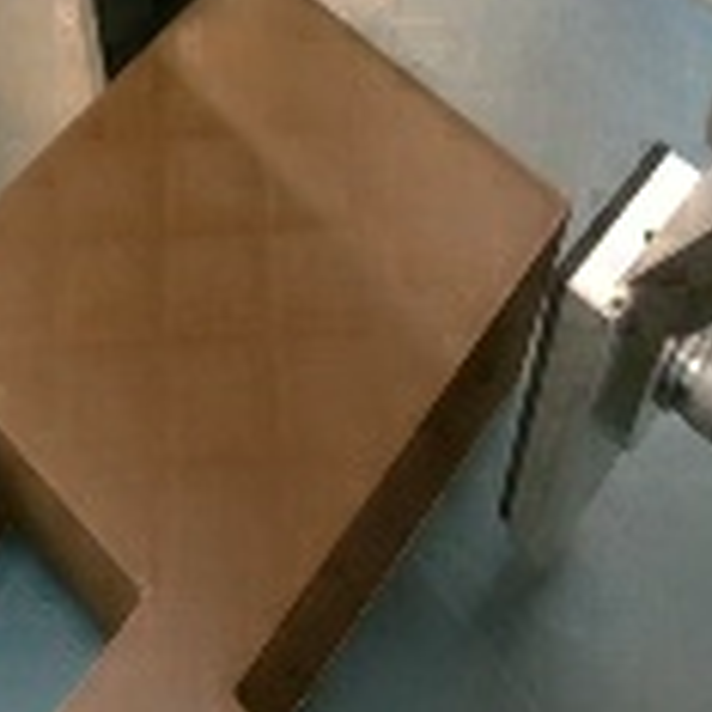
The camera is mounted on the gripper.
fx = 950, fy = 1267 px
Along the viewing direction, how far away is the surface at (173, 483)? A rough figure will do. 110 mm
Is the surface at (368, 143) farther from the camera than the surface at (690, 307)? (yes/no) Yes
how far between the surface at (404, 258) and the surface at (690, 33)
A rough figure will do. 98 mm
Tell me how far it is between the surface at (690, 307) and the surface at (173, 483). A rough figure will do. 60 mm
